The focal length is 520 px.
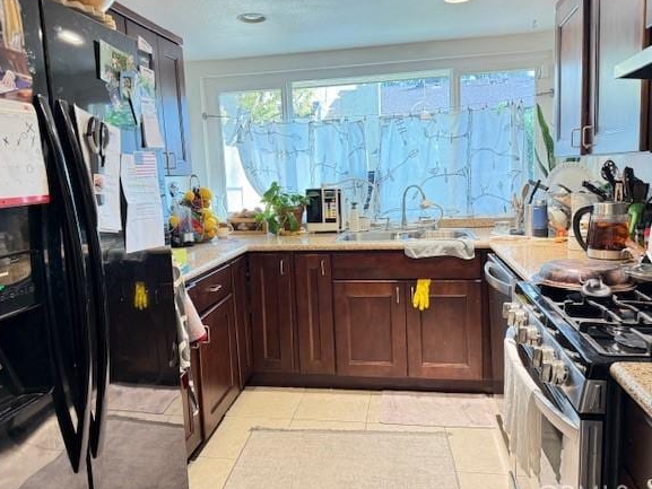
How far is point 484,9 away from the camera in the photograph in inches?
113

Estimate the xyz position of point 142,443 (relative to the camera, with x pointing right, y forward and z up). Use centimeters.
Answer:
(-50, 140, -54)

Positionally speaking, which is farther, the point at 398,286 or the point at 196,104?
the point at 196,104

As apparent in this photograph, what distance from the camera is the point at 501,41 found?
346cm

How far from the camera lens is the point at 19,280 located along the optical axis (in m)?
0.99

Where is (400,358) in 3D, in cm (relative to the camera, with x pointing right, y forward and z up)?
(42, 293, -65)

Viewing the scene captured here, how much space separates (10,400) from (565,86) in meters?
2.41

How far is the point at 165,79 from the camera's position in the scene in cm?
267

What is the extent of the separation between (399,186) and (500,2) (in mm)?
1294

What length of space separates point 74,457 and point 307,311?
1.92 m

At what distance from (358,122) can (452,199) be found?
2.75 ft

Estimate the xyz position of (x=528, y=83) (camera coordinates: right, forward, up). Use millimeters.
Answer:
(1342, 3440, 1073)

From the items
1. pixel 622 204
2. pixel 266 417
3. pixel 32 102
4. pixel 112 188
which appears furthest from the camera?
pixel 266 417

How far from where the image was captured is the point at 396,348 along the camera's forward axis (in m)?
2.93

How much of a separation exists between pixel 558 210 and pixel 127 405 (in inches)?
89.0

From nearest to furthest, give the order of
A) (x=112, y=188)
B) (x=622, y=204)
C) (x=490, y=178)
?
(x=112, y=188) < (x=622, y=204) < (x=490, y=178)

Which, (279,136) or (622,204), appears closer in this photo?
(622,204)

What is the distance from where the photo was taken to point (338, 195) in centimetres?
342

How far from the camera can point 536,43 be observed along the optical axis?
11.2 ft

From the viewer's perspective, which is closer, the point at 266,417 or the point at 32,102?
the point at 32,102

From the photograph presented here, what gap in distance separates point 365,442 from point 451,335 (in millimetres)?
779

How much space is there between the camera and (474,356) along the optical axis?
9.37ft

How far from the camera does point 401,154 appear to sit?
3.56 m
